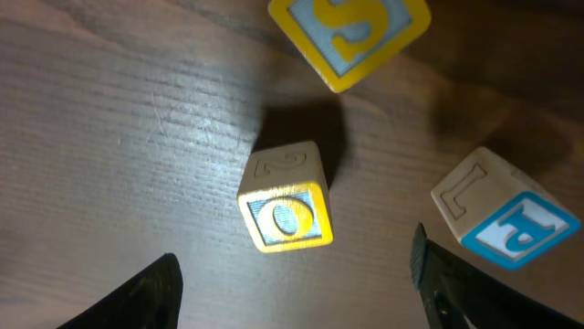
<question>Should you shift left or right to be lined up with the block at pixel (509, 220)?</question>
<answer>Right.</answer>
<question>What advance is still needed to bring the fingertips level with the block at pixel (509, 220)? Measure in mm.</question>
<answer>About 13 millimeters.</answer>
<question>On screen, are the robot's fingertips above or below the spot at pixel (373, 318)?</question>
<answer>Above.</answer>
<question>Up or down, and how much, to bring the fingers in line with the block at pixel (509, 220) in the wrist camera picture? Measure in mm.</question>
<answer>11 millimeters up.</answer>
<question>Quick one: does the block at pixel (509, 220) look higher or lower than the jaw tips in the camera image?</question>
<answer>Higher.</answer>
